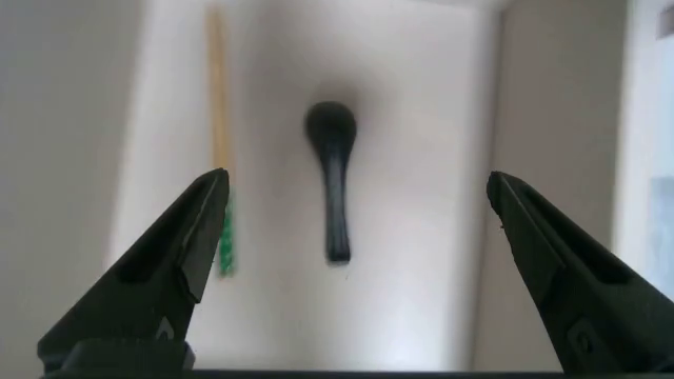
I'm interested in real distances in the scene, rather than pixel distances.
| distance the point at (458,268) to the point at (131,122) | 13.0 inches |
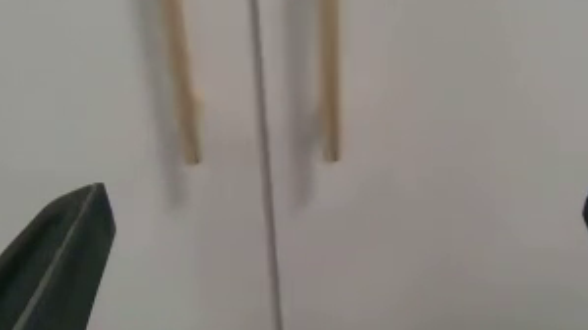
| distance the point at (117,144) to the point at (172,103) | 1.8 inches |
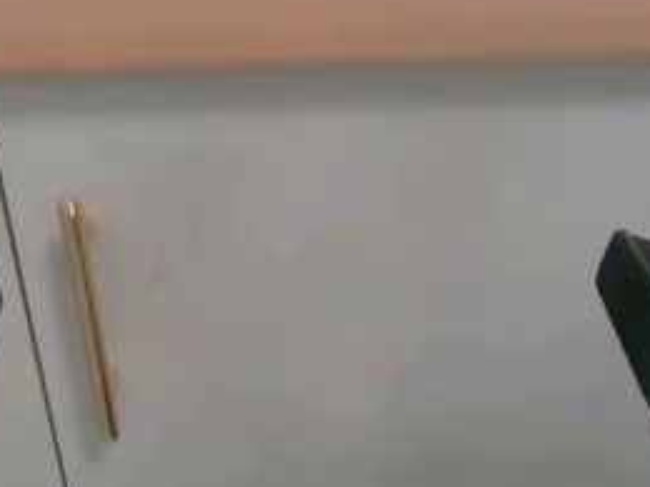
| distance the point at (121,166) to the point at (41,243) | 2.4 inches |
